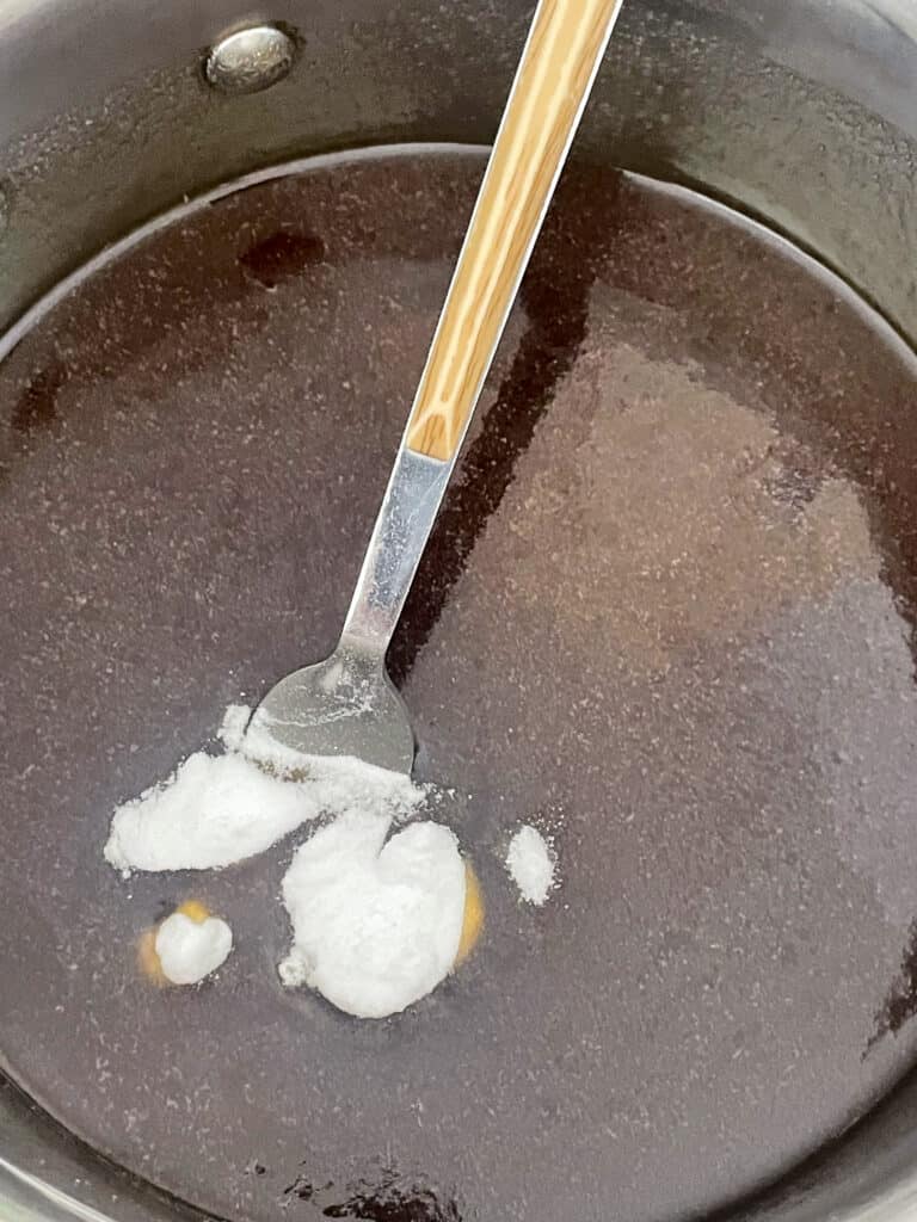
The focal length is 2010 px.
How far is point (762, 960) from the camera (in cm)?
35.2
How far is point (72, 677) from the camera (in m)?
0.356
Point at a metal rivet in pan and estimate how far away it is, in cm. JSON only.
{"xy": [250, 60], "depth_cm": 35.9}
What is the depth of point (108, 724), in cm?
35.4
